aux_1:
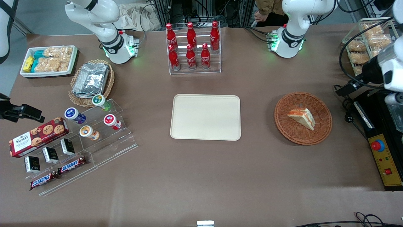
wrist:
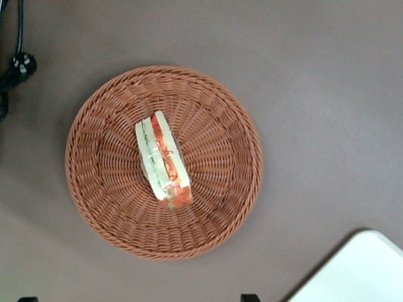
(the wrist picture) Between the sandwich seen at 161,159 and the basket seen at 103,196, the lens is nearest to the sandwich.
